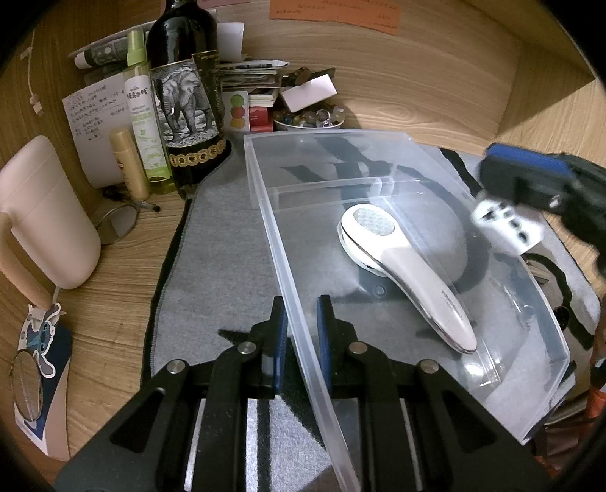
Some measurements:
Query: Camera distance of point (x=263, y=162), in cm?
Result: Close to 18.9 centimeters.
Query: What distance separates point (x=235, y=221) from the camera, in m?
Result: It's 0.209 meters away.
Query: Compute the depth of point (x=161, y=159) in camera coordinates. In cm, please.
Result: Around 22.5 centimeters.
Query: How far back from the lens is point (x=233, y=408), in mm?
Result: The depth is 50 millimeters.
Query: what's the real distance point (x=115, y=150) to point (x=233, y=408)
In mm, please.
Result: roughly 292 millimeters
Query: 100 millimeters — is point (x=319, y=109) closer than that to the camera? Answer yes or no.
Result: No.
